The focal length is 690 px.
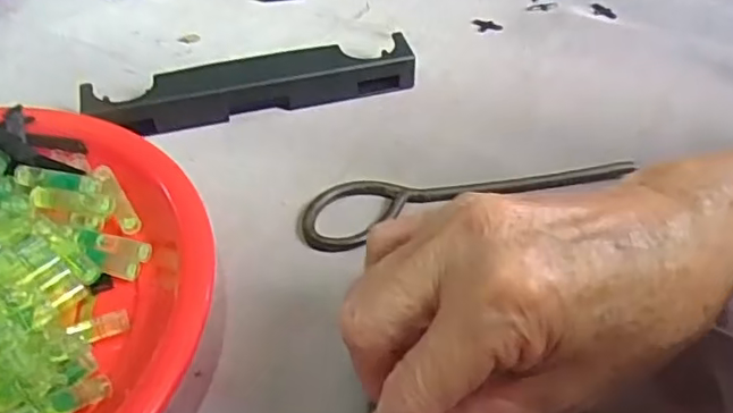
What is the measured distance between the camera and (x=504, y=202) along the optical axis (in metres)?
0.203

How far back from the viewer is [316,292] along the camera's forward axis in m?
0.317

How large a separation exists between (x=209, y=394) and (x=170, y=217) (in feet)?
0.314

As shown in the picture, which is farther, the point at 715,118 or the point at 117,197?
the point at 715,118

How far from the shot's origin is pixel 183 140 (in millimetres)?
398

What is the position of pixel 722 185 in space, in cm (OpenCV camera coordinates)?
(11.6, -0.7, 22.6)

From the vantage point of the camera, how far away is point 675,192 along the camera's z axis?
0.741 feet

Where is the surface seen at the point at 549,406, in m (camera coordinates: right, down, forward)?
(0.056, 0.061, 0.211)

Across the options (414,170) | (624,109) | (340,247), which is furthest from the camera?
(624,109)

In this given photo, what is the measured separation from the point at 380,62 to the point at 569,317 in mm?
257

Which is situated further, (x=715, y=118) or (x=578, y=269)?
(x=715, y=118)

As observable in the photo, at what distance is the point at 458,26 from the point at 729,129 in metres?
0.190

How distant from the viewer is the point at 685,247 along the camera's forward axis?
0.206m

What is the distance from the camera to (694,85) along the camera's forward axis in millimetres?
430

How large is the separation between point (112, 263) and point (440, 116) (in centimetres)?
20.6

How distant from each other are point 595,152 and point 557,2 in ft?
0.549

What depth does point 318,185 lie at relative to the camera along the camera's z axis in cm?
36.8

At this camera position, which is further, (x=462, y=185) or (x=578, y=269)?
(x=462, y=185)

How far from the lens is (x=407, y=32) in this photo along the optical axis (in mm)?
481

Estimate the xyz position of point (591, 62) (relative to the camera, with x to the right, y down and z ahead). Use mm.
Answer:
(144, -92, 441)

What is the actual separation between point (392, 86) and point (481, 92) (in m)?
0.057

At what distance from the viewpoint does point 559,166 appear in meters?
0.371

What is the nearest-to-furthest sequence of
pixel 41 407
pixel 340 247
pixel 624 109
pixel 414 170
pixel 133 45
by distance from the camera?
pixel 41 407 → pixel 340 247 → pixel 414 170 → pixel 624 109 → pixel 133 45
